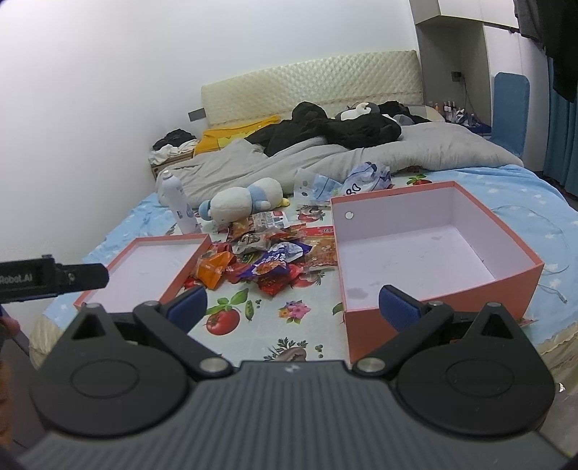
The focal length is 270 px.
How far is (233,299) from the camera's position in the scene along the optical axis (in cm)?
54.2

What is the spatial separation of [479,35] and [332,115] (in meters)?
1.419

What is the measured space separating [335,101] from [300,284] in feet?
6.117

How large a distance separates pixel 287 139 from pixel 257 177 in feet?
1.193

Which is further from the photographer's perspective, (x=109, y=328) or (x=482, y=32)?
(x=482, y=32)

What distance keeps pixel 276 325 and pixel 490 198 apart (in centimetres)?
71.4

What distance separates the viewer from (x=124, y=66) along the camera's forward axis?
1.609m

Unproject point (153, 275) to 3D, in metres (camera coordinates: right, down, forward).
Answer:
(-0.391, 0.145, 0.667)

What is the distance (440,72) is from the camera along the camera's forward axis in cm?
176.6

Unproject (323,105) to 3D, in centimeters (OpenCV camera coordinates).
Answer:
(24.5, -96.1, 203.3)

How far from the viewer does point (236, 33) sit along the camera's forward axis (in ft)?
6.080

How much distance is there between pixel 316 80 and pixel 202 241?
70.03 inches

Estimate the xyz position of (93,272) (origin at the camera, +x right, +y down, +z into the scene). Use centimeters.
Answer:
(-14.3, 3.5, 15.0)

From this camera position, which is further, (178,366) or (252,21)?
(252,21)

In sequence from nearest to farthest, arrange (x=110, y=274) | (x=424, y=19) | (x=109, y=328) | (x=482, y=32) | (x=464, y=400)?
1. (x=464, y=400)
2. (x=109, y=328)
3. (x=110, y=274)
4. (x=482, y=32)
5. (x=424, y=19)

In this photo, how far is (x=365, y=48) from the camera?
182.5cm

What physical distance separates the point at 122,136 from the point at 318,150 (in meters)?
1.609

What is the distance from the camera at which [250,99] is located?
2051 millimetres

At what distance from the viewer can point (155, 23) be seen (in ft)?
5.856

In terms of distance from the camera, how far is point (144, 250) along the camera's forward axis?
805 millimetres

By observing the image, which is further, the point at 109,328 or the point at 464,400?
the point at 109,328

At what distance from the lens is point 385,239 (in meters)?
0.618

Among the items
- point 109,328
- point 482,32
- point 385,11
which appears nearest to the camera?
point 109,328
